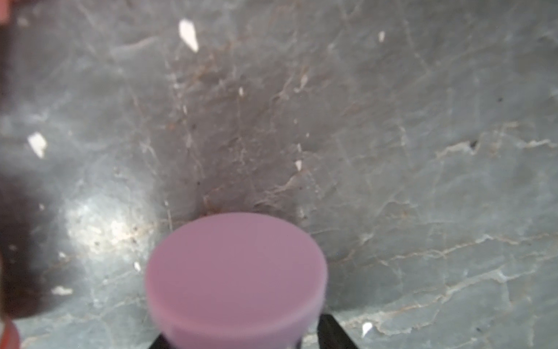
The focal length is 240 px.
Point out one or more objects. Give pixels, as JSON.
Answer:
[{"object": "purple hourglass", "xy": [237, 265]}]

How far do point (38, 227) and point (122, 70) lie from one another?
53 millimetres

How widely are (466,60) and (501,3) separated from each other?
1.6 cm

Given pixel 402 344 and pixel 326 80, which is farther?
pixel 402 344

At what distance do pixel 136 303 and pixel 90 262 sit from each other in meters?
0.022

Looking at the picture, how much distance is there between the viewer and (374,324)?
11.4 cm

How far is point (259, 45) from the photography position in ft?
0.225

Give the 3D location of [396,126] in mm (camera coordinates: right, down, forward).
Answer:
(38, -15, 85)

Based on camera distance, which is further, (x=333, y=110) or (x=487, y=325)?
(x=487, y=325)

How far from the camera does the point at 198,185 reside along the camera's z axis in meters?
0.076

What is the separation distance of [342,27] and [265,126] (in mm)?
33

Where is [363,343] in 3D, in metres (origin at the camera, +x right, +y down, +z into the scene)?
(0.039, 0.075, 0.116)

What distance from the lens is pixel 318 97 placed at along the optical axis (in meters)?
0.076

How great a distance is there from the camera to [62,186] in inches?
2.65

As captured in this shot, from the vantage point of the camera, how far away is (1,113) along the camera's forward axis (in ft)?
0.193

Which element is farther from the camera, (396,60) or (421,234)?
(421,234)

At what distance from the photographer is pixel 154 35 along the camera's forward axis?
0.204 feet

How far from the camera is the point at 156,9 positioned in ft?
0.199
